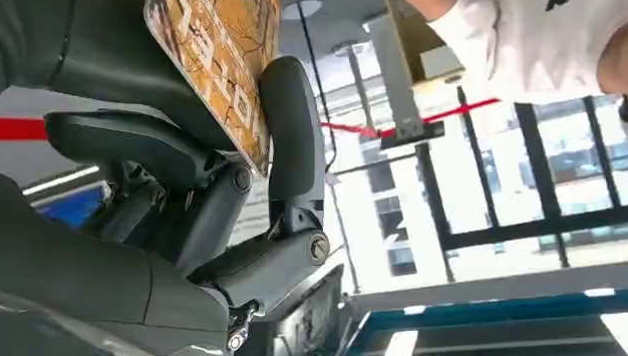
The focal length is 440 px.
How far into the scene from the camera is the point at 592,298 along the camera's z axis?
3.434m

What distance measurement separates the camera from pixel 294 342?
282.1 centimetres

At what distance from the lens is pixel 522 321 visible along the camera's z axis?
145.41 inches

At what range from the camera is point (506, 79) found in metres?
0.904

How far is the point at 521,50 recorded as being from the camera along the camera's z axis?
2.860 ft

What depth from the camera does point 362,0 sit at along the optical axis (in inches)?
121.36

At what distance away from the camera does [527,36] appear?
34.14 inches

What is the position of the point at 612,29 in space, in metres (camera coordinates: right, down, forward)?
(0.531, -0.266, 0.813)

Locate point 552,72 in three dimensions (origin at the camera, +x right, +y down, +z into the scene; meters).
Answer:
(0.453, -0.202, 0.864)

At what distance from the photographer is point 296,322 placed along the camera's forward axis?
2839 millimetres

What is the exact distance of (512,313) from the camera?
369.8cm

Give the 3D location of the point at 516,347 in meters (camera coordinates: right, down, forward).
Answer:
(1.567, 1.324, 3.521)
